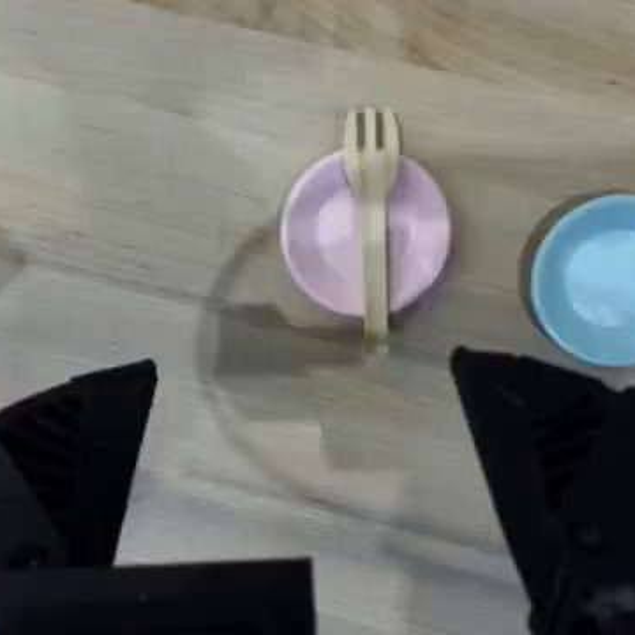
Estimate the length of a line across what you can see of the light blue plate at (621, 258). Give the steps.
Actual size ≈ 7.8 cm
Edge pixels: (620, 194), (620, 366)
Size in the image = 366 - 194 = 172 px
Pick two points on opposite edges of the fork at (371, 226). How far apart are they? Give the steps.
Actual size ≈ 11.6 cm
Edge pixels: (371, 108), (371, 350)
Size in the image = 350 - 108 = 242 px
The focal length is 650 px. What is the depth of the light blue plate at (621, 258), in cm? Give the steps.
Distance from the camera = focal length · actual size / size in the image = 650 · 7.8 / 172 = 29.5 cm
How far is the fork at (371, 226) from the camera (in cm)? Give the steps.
Distance from the camera = focal length · actual size / size in the image = 650 · 11.6 / 242 = 31.2 cm
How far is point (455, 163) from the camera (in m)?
0.30
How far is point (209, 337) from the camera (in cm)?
32.8
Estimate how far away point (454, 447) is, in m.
0.32
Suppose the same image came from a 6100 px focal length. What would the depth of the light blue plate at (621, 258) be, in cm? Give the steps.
Distance from the camera = focal length · actual size / size in the image = 6100 · 7.8 / 172 = 276.6 cm
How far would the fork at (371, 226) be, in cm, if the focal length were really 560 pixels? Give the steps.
Distance from the camera = focal length · actual size / size in the image = 560 · 11.6 / 242 = 26.8 cm
